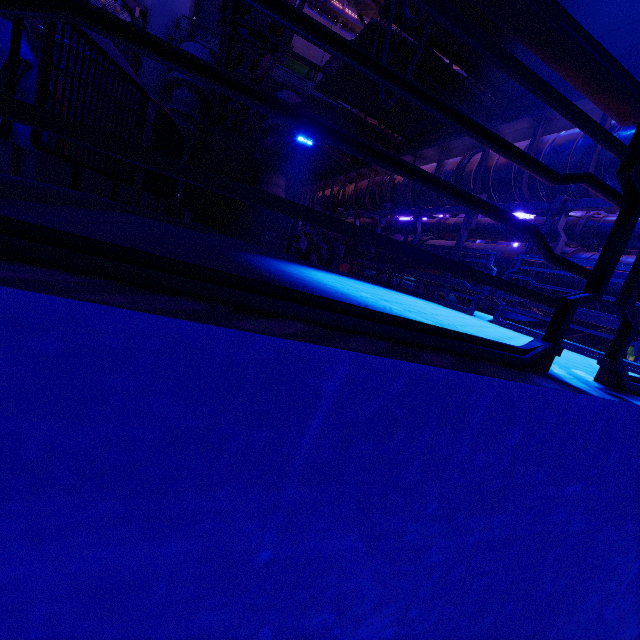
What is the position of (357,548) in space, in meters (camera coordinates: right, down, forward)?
(0.13, 0.81, 1.13)

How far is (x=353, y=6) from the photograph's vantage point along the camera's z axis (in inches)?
1244

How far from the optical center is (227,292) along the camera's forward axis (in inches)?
38.5

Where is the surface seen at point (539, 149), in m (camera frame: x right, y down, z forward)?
(5.40, -4.20, 7.88)

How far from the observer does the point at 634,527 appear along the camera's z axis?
192 cm

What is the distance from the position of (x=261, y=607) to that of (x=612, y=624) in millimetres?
2852

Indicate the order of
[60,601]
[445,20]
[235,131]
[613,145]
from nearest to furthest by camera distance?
[60,601], [445,20], [613,145], [235,131]

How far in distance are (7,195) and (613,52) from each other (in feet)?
31.4

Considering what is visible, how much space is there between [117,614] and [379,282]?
8.86m

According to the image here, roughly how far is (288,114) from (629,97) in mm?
1411

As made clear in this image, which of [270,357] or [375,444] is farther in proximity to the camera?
[375,444]

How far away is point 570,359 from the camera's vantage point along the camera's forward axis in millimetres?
2990

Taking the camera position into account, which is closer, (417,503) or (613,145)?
(417,503)

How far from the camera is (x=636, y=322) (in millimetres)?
1783

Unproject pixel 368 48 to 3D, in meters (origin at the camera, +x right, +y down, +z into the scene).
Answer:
(1.23, -6.89, 8.12)

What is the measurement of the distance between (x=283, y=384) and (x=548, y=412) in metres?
1.13

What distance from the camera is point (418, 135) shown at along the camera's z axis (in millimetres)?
11680

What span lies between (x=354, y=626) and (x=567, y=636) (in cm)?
184

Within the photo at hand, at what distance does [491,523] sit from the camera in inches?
54.2

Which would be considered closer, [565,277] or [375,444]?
[375,444]

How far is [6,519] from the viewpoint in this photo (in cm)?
71

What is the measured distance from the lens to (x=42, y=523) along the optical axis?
0.74 m

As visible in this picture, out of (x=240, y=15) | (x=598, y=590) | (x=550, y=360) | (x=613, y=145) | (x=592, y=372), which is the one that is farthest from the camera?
(x=240, y=15)
